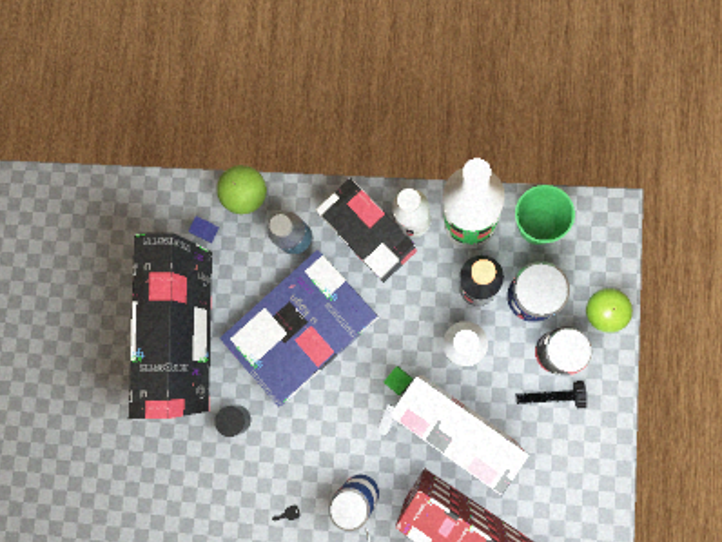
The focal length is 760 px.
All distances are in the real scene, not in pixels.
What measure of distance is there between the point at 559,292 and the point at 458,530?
32.7 centimetres

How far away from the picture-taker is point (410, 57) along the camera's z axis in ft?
6.341

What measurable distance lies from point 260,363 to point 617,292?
20.18 inches

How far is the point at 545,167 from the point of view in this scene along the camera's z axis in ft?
6.092

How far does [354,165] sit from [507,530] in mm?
1116

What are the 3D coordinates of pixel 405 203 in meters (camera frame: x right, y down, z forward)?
(0.058, -0.088, 0.988)

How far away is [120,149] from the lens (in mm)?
1993

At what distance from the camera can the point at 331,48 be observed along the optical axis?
1.961 metres

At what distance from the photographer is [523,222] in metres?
1.107

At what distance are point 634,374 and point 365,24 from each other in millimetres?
1246

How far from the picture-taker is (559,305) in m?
0.982

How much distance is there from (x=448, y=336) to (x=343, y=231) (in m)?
0.218

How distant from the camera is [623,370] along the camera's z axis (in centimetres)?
106.8

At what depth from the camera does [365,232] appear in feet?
3.473

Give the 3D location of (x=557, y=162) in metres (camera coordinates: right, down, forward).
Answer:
(0.485, -0.268, 1.855)

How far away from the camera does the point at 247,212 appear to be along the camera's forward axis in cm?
112.7

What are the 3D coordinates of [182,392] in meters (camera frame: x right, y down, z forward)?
(-0.239, 0.162, 1.019)
